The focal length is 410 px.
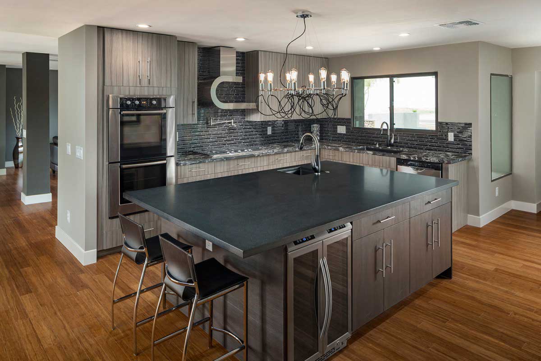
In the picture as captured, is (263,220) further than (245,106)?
No

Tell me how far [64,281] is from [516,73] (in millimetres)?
6110

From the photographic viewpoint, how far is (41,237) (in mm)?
4883

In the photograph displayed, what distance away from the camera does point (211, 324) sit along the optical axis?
2.72 metres

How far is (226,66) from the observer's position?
539 cm

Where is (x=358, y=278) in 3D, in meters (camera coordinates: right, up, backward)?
(0.58, -0.65, -2.69)

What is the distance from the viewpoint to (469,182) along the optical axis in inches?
205

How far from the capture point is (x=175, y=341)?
9.00 ft

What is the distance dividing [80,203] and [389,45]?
410cm

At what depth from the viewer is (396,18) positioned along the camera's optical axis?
3.58 meters

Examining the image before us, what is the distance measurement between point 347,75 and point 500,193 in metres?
3.74

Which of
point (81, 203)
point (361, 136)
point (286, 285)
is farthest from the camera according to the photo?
point (361, 136)

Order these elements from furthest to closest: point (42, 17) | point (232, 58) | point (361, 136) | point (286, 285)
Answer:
point (361, 136)
point (232, 58)
point (42, 17)
point (286, 285)

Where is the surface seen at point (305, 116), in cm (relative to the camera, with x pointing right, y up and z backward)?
(58, 105, -664)

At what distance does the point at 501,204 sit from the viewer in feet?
18.7

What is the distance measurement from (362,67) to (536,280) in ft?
12.3

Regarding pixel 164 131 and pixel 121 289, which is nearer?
pixel 121 289

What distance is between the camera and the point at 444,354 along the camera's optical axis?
2.56m

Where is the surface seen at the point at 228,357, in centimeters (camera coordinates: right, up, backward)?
(-26, -110, -253)

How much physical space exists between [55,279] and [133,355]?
1.59m

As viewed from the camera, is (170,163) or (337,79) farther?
(337,79)

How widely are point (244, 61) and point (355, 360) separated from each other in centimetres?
452

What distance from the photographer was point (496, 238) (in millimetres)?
4793
